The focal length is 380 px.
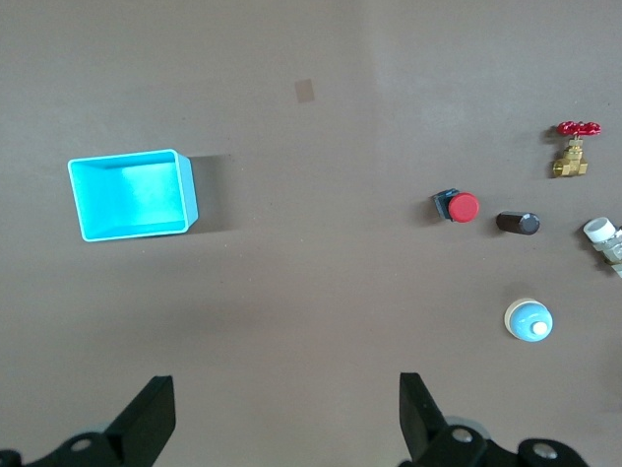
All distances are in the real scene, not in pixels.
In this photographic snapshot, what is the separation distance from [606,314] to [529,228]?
23.0 cm

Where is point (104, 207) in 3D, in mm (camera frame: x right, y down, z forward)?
(-294, -37, 543)

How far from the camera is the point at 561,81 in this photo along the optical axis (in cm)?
52.8

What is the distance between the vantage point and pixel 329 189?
55.8 centimetres

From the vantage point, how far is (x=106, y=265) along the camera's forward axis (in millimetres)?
583

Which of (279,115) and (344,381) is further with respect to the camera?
(344,381)

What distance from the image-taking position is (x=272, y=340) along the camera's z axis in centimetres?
59.7

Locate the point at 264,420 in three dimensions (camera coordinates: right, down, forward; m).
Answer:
(-0.077, 0.307, 0.621)

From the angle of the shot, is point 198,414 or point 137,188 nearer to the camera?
point 137,188

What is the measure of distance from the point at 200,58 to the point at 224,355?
443 millimetres

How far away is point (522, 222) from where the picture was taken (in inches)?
19.63

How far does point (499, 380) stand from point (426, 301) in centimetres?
18.1

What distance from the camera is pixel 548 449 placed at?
9.4cm

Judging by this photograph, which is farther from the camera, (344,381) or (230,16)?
(344,381)

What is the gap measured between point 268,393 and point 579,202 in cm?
55.8

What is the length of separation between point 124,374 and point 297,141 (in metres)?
0.462

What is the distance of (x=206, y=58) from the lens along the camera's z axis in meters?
0.532

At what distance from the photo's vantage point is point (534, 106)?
534 mm

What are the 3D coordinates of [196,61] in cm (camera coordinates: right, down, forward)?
(-16.0, -24.0, 53.3)

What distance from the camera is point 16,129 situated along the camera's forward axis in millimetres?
552

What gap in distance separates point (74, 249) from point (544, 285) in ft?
2.363
